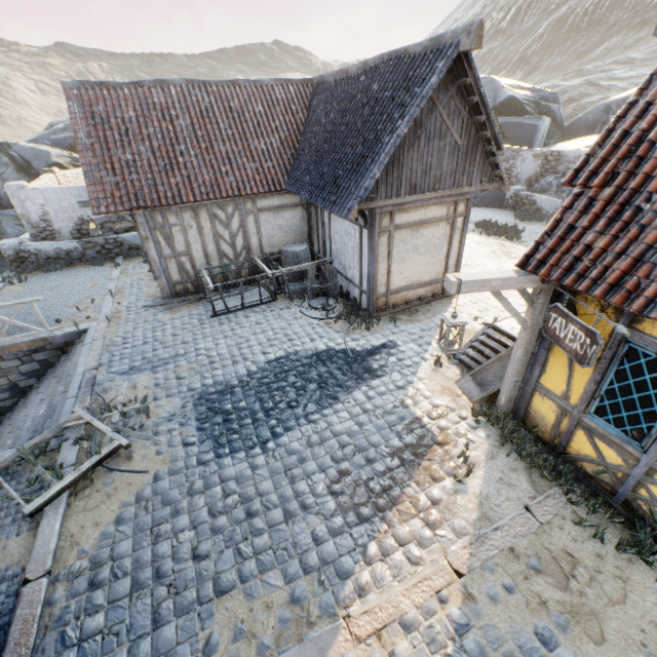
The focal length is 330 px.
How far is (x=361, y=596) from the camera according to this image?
3.90 metres

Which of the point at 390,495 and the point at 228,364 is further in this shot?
the point at 228,364

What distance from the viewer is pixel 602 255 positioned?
388 cm

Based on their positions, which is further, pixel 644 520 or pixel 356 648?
pixel 644 520

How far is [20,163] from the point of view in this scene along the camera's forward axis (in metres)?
20.0

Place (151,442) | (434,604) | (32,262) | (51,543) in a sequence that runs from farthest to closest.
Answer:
(32,262) → (151,442) → (51,543) → (434,604)

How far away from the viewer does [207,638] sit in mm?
3656

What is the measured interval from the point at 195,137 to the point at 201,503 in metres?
10.2

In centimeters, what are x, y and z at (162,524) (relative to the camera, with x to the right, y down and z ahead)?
(-239, 282, 473)

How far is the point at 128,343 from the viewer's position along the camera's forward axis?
28.8 ft

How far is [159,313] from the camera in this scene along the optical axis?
10.1 meters

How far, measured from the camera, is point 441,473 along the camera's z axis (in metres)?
5.18

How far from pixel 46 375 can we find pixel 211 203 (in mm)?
6939

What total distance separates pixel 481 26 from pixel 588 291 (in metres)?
5.42

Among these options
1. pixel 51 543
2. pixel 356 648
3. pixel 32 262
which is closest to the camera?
pixel 356 648

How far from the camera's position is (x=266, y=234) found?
11055 millimetres

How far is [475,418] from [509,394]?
78cm

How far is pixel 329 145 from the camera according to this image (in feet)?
30.1

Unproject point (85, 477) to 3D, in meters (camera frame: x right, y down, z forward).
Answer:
(-3.96, 2.44, 5.36)

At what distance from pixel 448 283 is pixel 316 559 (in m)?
4.04

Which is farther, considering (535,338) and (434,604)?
(535,338)

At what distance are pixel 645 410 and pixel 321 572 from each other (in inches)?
175

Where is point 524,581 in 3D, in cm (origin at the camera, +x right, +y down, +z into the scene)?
(235, 305, 395)
